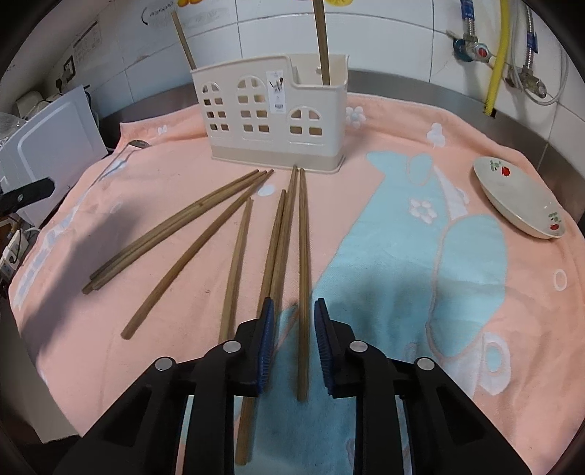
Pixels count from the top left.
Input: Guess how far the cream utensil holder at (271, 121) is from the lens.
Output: approx. 8.8 inches
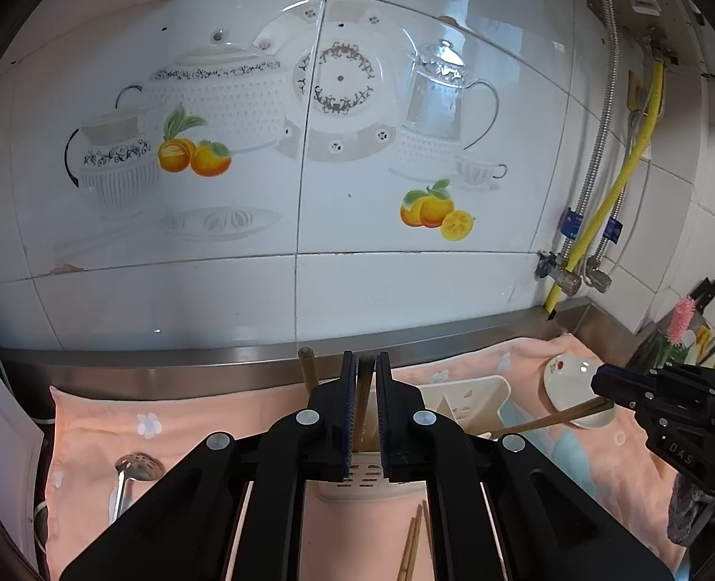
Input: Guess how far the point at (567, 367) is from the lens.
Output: approx. 17.9 inches
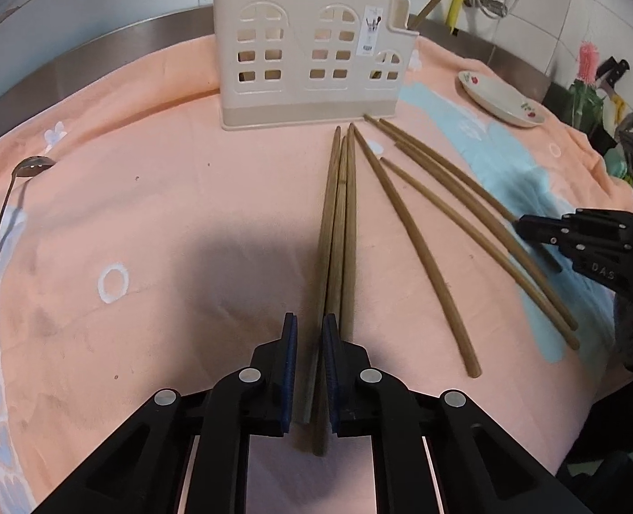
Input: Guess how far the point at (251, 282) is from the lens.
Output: approx. 5.8 inches
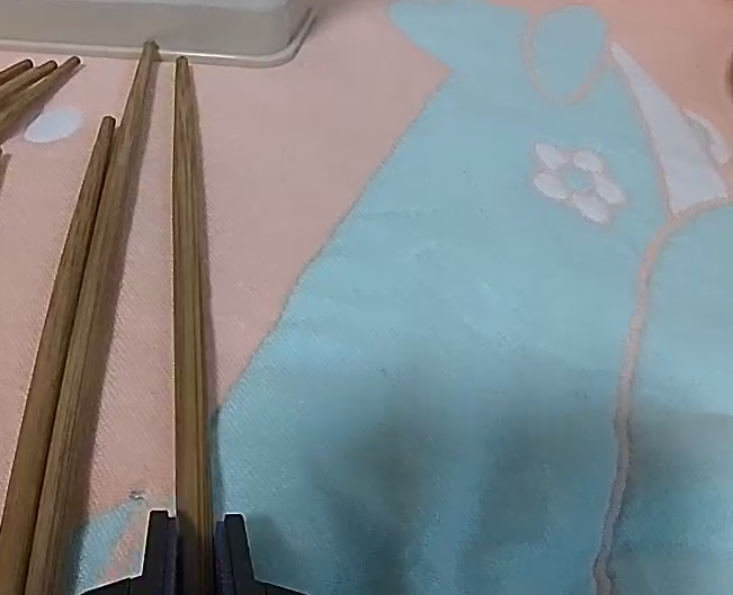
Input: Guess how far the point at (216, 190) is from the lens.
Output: approx. 7.5 inches
